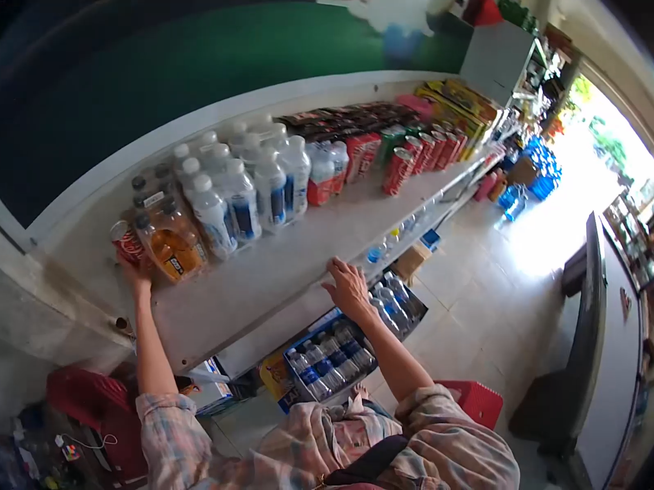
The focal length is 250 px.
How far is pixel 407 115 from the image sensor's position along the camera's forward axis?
73.4cm

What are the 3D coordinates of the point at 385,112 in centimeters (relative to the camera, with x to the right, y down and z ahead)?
(19.1, -42.4, 71.0)

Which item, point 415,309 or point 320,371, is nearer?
point 320,371

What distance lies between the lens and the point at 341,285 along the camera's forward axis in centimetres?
48.0

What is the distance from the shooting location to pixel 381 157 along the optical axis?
74.9cm

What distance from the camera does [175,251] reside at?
425 mm

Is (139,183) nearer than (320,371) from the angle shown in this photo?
Yes

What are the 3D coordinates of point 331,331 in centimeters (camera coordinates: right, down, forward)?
(1.8, 31.0, 87.0)

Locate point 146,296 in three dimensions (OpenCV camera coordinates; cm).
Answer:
(-36.2, 9.9, 40.3)

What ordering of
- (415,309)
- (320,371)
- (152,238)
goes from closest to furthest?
1. (152,238)
2. (320,371)
3. (415,309)

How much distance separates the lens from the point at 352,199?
0.706 m

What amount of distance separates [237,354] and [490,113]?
1647 mm

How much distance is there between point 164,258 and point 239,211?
173 millimetres

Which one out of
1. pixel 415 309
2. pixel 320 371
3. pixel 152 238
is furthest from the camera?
pixel 415 309

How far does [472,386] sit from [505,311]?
3.607ft

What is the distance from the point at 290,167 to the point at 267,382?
107.4cm

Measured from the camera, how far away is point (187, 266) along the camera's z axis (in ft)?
1.522

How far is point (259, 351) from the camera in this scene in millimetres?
824

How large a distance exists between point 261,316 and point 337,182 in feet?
1.284

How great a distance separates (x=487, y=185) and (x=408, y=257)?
1771 millimetres

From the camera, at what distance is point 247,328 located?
45.9cm

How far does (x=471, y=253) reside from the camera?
210.7 centimetres
